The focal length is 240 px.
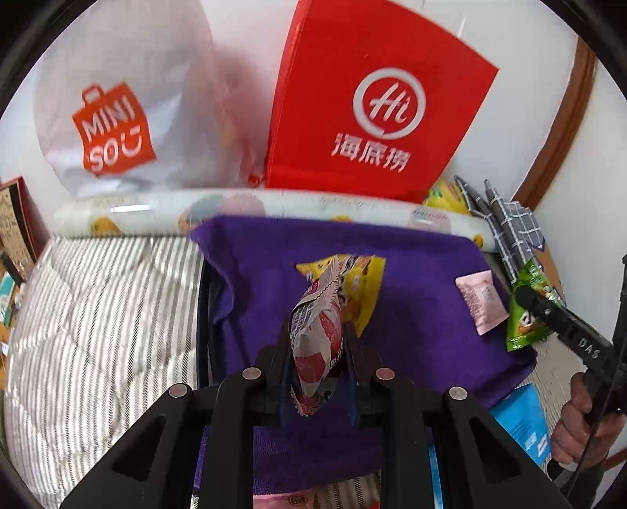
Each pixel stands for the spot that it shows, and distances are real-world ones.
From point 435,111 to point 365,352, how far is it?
270 millimetres

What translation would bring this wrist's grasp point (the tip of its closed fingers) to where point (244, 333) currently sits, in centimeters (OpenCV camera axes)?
(-5.4, 1.4, 3.7)

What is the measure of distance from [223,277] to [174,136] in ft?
0.437

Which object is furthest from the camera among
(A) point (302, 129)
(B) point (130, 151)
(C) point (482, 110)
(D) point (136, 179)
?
(C) point (482, 110)

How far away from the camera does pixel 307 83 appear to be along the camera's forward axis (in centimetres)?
18.2

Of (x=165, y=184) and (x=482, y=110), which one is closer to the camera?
(x=165, y=184)

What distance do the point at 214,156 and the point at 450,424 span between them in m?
0.262

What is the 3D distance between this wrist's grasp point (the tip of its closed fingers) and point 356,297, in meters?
0.050

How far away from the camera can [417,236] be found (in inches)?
10.56

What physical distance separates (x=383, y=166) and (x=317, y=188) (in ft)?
0.279

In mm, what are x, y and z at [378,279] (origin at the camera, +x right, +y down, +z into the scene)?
(42, 9, 164)

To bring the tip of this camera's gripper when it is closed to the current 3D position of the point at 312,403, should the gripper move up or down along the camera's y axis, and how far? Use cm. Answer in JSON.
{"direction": "down", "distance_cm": 2.2}

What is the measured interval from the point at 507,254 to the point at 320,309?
393 millimetres

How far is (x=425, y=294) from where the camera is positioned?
0.802ft

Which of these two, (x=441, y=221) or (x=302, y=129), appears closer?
(x=302, y=129)

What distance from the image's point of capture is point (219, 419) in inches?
2.01

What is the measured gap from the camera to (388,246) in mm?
262

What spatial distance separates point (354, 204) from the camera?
0.807ft

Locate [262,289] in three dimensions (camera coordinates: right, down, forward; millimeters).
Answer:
(-47, 19, 197)

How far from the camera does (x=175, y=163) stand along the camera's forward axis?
7.14 inches

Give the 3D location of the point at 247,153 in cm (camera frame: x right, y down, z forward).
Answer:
(-8.9, -14.2, 27.0)

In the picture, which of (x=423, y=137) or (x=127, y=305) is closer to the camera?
(x=127, y=305)

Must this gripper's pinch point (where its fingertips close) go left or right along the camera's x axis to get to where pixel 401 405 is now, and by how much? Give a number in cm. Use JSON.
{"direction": "right", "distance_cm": 2.4}

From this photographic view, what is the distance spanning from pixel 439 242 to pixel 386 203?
0.089 meters

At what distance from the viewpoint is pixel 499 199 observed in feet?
1.038

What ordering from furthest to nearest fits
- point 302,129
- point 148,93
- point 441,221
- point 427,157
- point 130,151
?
point 441,221 → point 427,157 → point 302,129 → point 130,151 → point 148,93

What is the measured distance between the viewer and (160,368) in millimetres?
136
